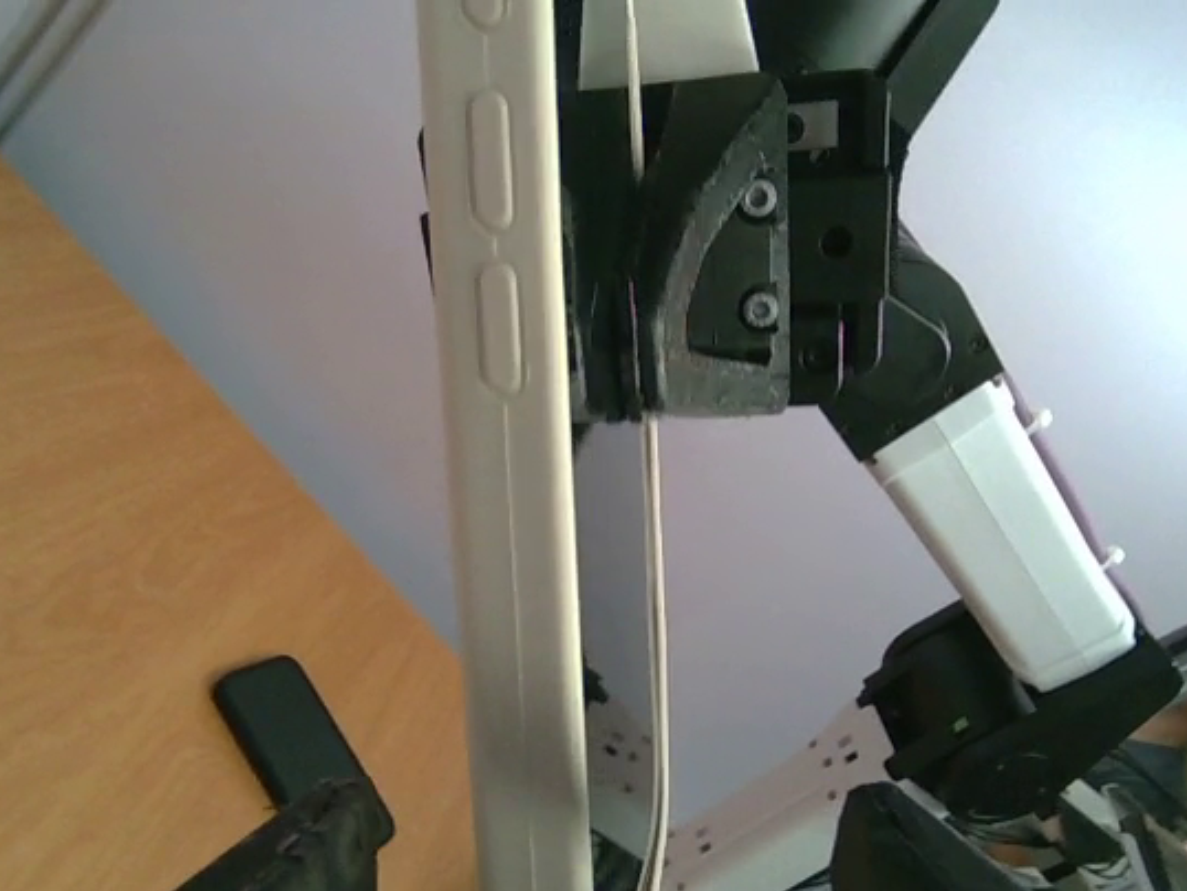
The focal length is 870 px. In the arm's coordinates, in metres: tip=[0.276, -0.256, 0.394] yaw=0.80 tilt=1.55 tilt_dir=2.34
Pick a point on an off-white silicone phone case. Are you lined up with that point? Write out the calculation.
Off-white silicone phone case: pixel (486, 49)
Going straight down, the gripper lands: below the picture
Gap right in the picture ~ -0.063 m
Gap up in the picture ~ 0.014 m
Picture right, in the arm's axes = (cos(yaw), sin(yaw)) = (cos(0.80), sin(0.80)) = (0.697, 0.717)
Picture up, in the arm's axes = (-sin(yaw), cos(yaw)) = (-0.717, 0.697)
Move = gap right * picture right + gap up * picture up = -0.063 * (0.697, 0.717) + 0.014 * (-0.717, 0.697) = (-0.054, -0.035) m
New position = tip + move = (0.276, -0.256) + (-0.054, -0.035) = (0.222, -0.291) m
Length of the move = sqrt((-0.054)**2 + (-0.035)**2) = 0.064 m
Lined up (within 0.02 m)? 0.064 >= 0.02, so no
